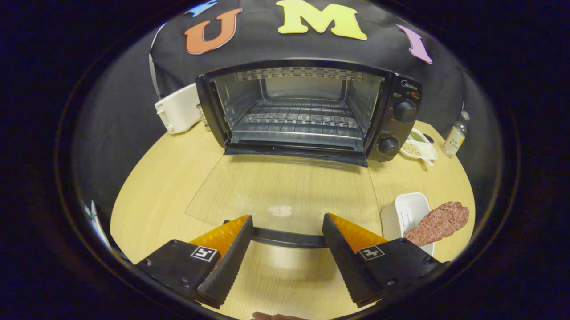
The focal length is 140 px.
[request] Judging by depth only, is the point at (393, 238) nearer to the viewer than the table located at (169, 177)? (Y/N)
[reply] Y
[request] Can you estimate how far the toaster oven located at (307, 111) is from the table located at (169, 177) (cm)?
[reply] roughly 40.4 cm
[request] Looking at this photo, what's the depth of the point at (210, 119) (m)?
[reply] roughly 0.214 m
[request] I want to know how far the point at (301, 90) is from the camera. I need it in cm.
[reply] roughly 35.1 cm
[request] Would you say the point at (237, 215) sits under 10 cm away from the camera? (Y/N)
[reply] N
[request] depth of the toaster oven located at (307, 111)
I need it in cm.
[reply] roughly 33.1 cm
